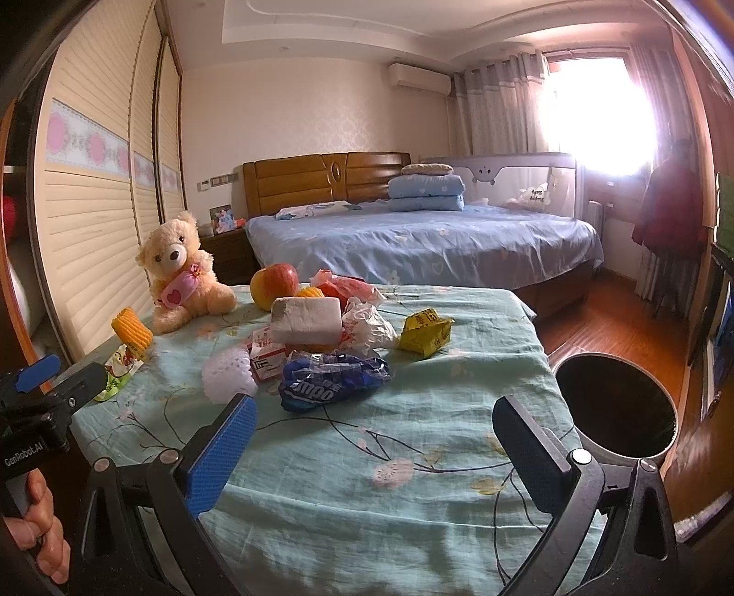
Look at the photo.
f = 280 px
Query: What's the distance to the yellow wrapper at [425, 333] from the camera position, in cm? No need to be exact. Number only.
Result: 32
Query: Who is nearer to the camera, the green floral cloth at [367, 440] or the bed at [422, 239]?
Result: green floral cloth
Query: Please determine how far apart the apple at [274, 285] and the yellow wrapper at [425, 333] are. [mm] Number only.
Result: 280
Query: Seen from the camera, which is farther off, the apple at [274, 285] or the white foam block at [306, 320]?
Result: apple
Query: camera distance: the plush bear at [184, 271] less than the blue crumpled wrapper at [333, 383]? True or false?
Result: false
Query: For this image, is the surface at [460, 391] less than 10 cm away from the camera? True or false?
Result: false
